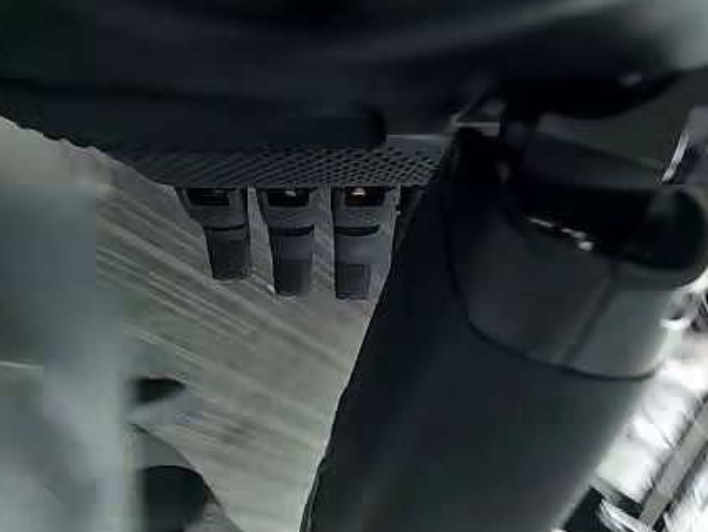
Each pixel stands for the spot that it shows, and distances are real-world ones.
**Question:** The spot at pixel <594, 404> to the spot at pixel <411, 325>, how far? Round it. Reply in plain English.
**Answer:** Estimated: 1 inch.

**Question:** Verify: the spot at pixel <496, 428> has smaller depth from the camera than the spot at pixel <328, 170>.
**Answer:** Yes.

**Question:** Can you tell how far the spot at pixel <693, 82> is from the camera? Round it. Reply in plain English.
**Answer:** I'd say 2 inches.

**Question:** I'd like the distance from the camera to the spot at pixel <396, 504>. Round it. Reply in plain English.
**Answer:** Estimated at 3 inches.

